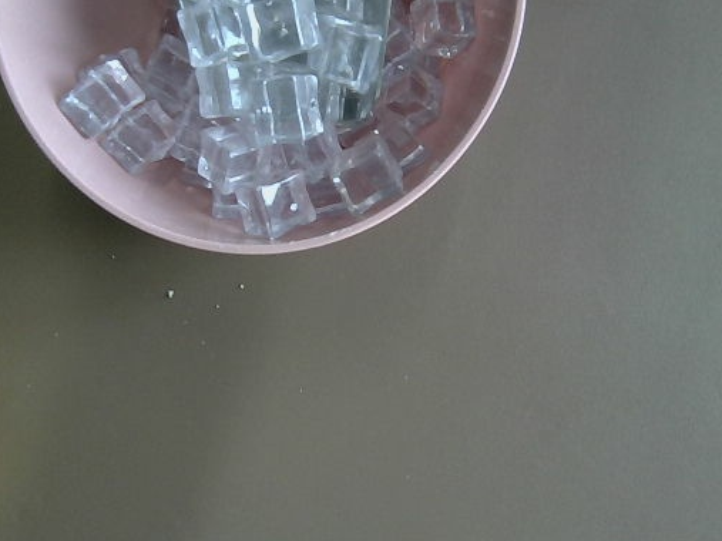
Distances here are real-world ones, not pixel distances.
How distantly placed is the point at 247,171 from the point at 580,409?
20.9 centimetres

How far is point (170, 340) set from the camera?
34.2 cm

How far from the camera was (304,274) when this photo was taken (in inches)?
13.41

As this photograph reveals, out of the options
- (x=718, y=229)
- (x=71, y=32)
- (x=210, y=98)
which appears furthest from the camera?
(x=718, y=229)

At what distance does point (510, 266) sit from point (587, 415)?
8.6 cm

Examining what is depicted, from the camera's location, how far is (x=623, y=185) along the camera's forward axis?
1.112ft

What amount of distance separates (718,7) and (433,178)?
204mm

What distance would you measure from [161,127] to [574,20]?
0.21 metres

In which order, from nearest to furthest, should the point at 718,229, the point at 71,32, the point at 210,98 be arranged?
the point at 210,98
the point at 71,32
the point at 718,229

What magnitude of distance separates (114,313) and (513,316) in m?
0.21

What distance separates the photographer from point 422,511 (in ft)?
1.13

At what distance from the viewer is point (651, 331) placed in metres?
0.34

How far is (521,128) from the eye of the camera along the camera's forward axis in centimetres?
33.8

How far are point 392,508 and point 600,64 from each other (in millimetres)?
251

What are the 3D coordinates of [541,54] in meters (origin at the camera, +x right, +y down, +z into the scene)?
(0.091, -0.109, 0.337)

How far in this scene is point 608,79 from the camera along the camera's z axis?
0.34 m

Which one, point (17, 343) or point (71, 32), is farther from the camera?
point (17, 343)

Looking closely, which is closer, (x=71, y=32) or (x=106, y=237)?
(x=71, y=32)

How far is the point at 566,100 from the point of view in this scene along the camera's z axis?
0.34 metres

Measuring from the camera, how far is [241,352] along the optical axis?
34.2 centimetres

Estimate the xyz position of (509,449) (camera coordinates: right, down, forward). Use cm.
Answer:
(7.6, 9.2, 34.3)

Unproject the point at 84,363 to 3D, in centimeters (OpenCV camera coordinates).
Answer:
(-14.6, 4.9, 34.2)
